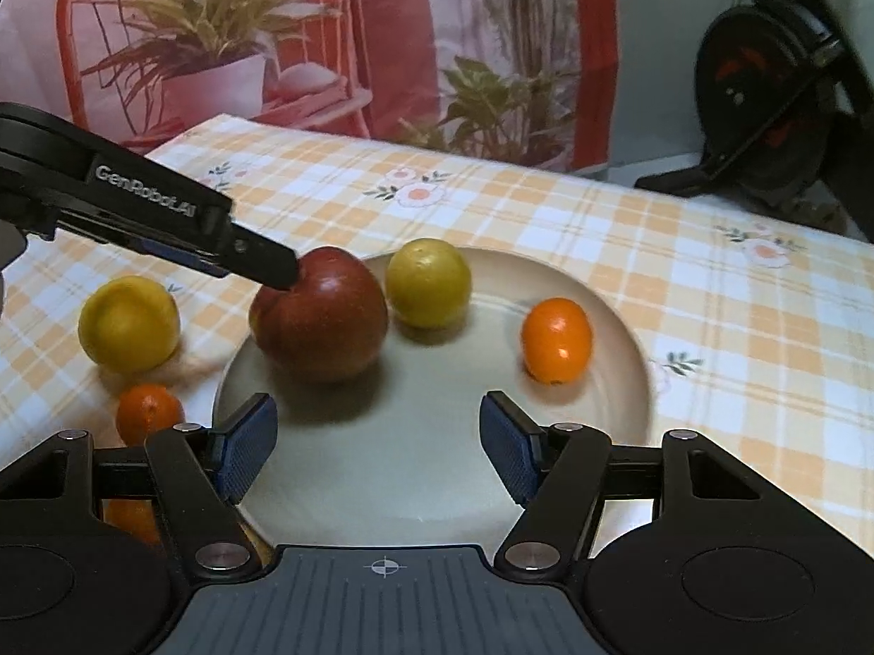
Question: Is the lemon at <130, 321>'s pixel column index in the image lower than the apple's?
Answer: yes

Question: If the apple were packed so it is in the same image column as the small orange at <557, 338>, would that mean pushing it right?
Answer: yes

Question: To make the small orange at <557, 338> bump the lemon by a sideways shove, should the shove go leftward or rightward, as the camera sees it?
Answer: leftward

